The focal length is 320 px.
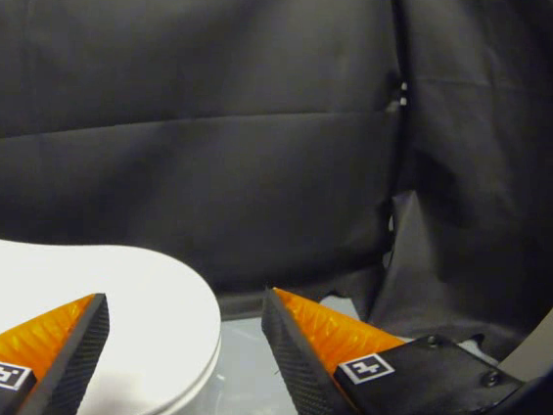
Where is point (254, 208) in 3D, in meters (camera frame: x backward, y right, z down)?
(-0.740, -0.049, 0.004)

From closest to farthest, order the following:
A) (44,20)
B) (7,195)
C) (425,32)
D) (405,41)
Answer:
(44,20), (7,195), (425,32), (405,41)

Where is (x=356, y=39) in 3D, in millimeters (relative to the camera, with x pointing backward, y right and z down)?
(-660, 222, -439)

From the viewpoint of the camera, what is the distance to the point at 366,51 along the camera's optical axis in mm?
680

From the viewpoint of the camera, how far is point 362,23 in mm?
648

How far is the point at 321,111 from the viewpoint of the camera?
2.291 feet

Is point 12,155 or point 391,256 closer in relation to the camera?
point 12,155

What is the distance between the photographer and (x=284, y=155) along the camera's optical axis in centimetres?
71.0

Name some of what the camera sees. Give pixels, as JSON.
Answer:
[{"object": "smooth white plastic toilet lid", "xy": [60, 297]}]

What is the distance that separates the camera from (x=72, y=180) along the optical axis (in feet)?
1.870

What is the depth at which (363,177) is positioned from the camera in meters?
0.815

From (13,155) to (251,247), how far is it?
60.4 centimetres

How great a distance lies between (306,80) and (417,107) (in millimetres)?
311

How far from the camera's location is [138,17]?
488mm

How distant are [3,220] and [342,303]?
90.4 cm

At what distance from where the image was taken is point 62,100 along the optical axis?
0.499m

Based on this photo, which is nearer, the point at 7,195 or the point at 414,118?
the point at 7,195

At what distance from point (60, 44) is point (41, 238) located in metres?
0.507
